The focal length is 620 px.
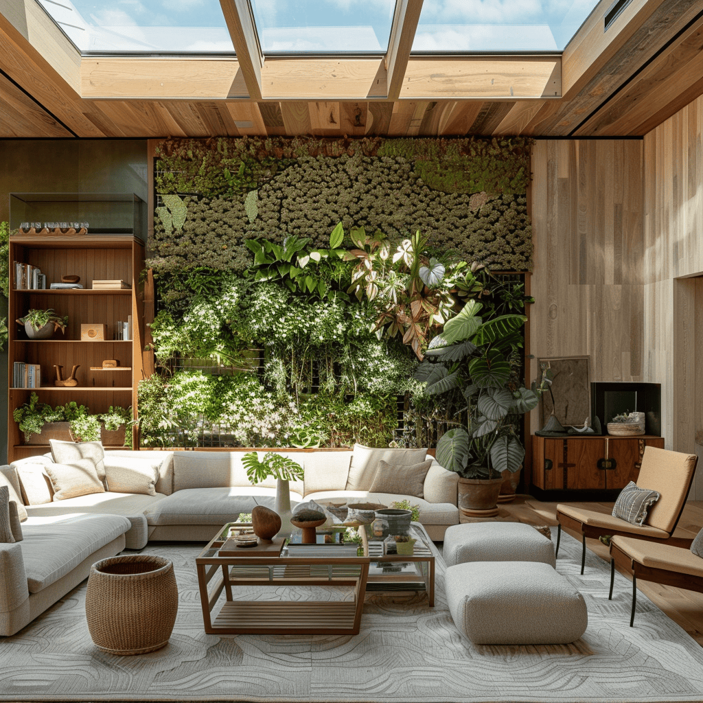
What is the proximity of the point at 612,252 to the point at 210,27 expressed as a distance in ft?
15.8

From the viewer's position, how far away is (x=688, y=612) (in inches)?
142

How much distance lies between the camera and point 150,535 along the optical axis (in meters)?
4.91

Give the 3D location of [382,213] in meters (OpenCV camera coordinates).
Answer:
(0.35, -1.54, 6.90)

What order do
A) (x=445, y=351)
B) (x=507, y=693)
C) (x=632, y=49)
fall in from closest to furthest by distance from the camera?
(x=507, y=693) < (x=632, y=49) < (x=445, y=351)

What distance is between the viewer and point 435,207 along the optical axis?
22.7 feet

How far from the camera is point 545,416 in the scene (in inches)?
276

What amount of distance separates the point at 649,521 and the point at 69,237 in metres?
5.93

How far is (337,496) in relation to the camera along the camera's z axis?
17.0 ft

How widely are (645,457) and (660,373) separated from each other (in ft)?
7.70

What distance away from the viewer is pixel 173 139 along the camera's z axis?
6.90 meters

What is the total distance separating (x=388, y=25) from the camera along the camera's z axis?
496 centimetres

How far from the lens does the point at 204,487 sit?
5.49 meters

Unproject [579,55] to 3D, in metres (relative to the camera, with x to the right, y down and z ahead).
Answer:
(1.96, -2.54, 5.29)

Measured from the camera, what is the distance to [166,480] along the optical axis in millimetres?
5523

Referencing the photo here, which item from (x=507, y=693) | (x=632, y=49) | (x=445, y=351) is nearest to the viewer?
(x=507, y=693)

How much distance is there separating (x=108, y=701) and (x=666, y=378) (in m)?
6.02

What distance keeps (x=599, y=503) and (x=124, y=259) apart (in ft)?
19.1

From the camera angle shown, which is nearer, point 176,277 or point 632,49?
point 632,49

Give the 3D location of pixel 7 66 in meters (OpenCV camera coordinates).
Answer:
(-2.92, -2.42, 5.23)

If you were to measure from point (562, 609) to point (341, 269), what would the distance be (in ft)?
14.2

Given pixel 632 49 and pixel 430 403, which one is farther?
pixel 430 403

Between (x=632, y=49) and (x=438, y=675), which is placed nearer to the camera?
(x=438, y=675)
